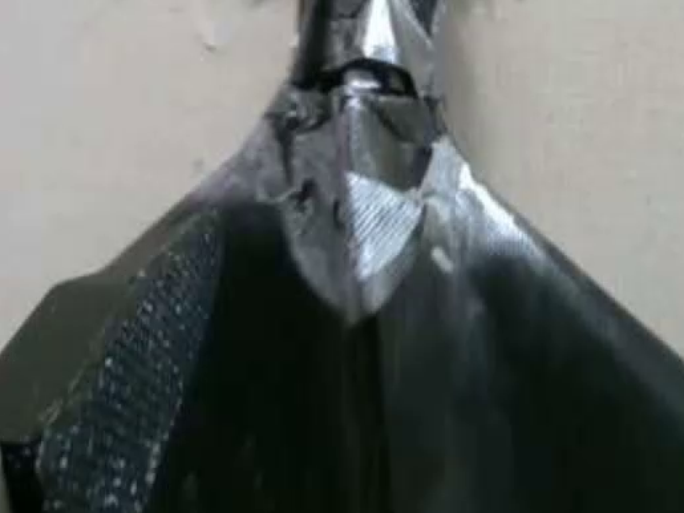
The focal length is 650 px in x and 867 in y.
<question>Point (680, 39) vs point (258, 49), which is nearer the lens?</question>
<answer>point (680, 39)</answer>
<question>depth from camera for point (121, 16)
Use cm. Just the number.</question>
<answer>23.7</answer>
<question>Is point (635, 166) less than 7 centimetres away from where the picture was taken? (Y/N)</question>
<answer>N</answer>
